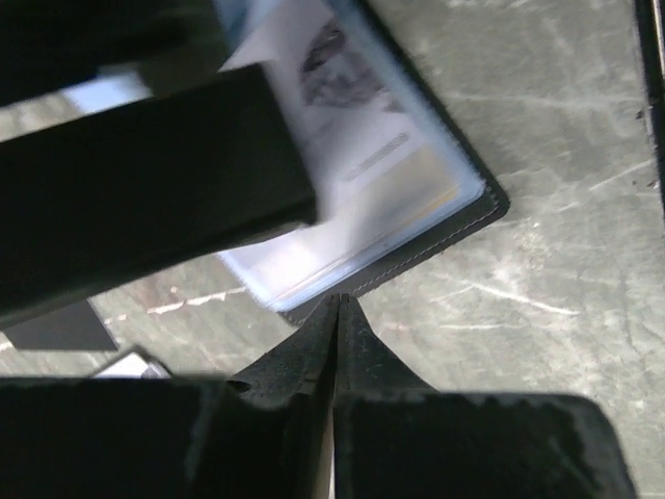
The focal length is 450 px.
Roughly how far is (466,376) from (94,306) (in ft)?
0.616

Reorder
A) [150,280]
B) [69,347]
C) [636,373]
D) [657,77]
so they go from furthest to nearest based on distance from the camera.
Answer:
1. [69,347]
2. [150,280]
3. [636,373]
4. [657,77]

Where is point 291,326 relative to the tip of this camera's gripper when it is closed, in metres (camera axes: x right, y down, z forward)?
(-0.021, 0.016, 0.051)

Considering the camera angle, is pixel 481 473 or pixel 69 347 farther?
pixel 69 347

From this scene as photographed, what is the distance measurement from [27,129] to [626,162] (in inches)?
8.68

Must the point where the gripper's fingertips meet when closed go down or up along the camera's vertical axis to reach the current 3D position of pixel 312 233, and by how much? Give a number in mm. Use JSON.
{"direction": "up", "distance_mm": 24}

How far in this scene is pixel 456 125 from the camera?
133 mm

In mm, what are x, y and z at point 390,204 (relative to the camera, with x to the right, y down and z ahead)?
(19, -15, 145)

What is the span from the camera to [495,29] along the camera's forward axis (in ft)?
0.386

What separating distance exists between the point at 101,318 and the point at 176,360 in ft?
0.146

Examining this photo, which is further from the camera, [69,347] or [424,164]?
[69,347]

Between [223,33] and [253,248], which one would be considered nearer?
[223,33]

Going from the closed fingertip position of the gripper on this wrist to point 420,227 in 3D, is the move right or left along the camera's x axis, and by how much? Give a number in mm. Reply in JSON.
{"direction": "right", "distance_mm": 26}

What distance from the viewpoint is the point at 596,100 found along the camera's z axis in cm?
11.8

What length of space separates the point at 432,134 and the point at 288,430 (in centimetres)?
10.3

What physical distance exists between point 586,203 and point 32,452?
0.472 ft

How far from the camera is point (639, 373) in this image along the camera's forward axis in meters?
0.156

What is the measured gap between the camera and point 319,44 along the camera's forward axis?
0.407 ft

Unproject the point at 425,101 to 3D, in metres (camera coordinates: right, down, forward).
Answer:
(0.027, -0.044, 0.131)

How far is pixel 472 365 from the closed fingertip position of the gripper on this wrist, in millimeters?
68

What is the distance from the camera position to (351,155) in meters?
0.137

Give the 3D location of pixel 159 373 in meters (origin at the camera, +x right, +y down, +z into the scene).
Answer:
(-0.091, 0.066, 0.242)

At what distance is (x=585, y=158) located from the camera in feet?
0.414

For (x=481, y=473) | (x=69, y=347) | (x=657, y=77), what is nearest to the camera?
(x=481, y=473)

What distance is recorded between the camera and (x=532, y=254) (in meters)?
0.147

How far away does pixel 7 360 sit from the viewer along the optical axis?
297mm

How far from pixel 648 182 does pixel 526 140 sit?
3.7 cm
